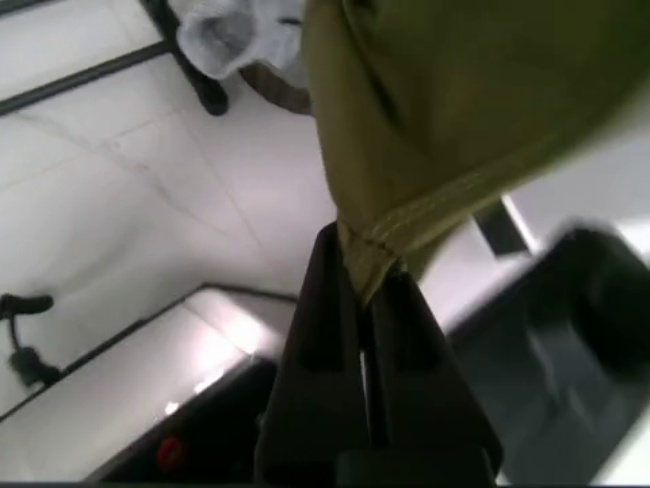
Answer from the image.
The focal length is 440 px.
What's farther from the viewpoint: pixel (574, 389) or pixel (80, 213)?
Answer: Pixel (80, 213)
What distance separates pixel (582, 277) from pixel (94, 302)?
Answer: Around 0.627 metres
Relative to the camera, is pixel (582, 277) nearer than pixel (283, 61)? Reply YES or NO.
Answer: YES
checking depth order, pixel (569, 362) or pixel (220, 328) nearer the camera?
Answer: Pixel (569, 362)
